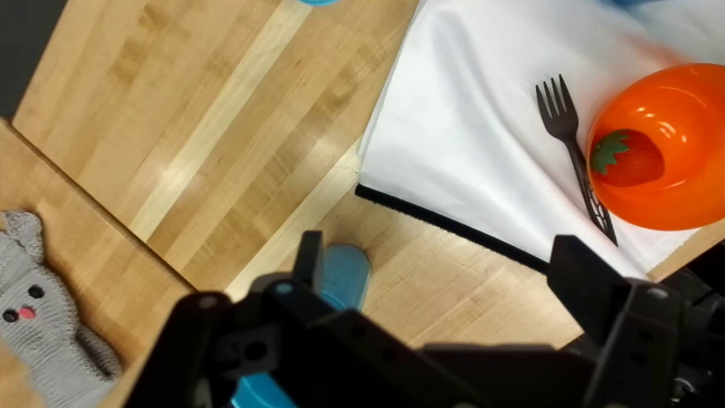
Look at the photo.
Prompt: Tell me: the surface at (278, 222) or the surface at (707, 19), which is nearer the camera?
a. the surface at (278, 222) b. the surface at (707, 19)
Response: b

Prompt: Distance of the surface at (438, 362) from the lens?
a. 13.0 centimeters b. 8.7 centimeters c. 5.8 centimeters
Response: b

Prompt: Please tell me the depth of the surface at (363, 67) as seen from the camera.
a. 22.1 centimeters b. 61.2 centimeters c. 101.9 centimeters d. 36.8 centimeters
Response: d

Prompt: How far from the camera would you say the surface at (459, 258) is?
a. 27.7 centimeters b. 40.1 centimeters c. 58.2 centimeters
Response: b

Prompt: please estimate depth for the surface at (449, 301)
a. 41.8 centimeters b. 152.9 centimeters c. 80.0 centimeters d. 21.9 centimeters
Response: a

